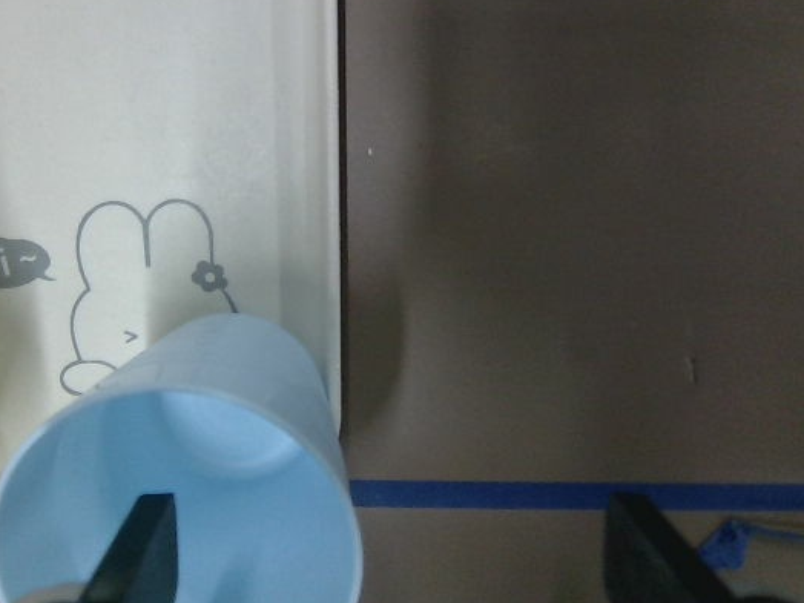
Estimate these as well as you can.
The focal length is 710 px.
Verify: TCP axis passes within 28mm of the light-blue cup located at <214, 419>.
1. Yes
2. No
2
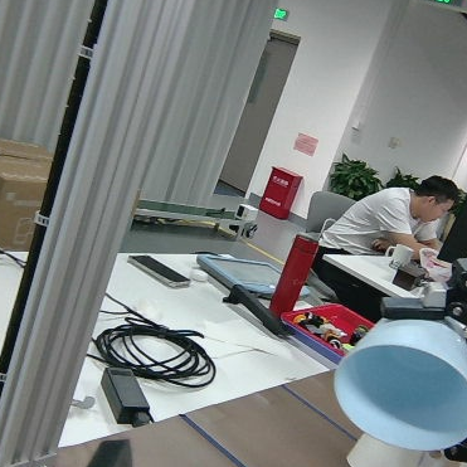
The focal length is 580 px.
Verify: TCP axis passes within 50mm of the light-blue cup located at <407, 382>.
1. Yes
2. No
2
